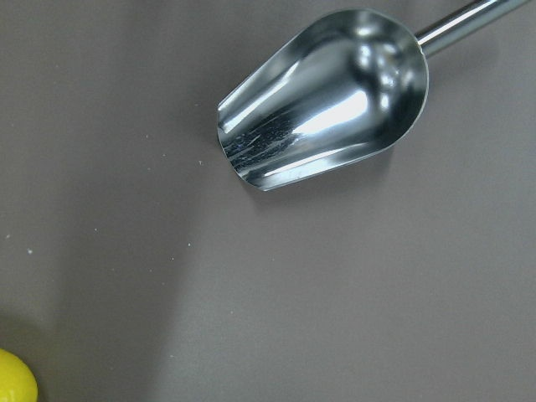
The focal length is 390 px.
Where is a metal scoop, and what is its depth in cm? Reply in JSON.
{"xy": [327, 92], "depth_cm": 27.1}
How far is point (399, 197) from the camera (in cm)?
30.0
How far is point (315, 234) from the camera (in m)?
0.30
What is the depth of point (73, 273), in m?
0.29
